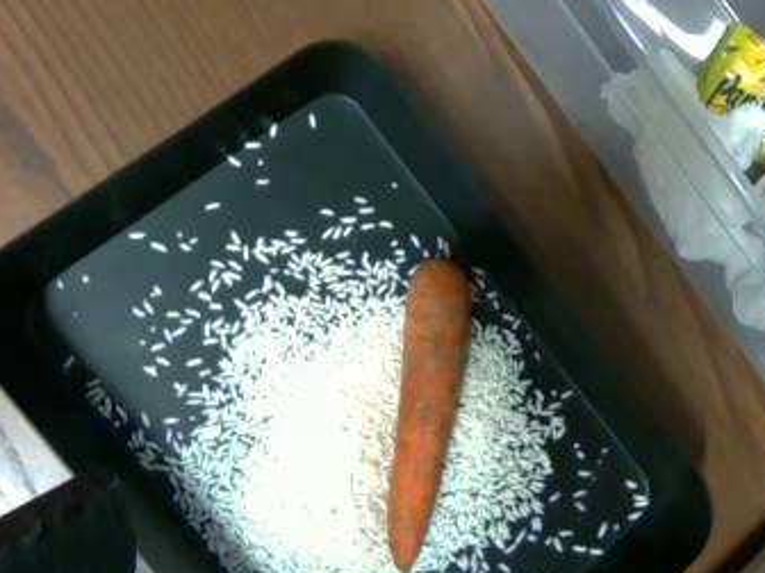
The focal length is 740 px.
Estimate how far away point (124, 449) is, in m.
0.299
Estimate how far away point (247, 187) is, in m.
0.321
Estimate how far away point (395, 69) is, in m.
0.347
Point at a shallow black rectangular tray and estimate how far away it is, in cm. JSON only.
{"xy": [12, 337], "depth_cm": 28.7}
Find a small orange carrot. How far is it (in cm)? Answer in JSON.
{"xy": [438, 301], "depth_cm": 31.1}
